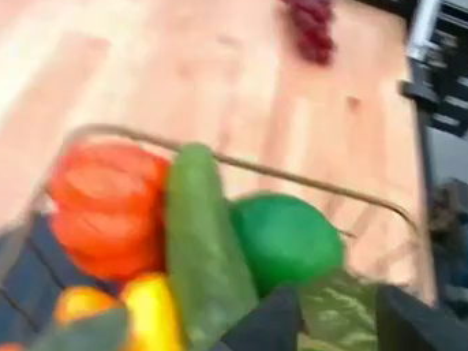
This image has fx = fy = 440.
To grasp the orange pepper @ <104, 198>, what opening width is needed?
5.4 cm
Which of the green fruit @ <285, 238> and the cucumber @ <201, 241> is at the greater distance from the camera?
the green fruit
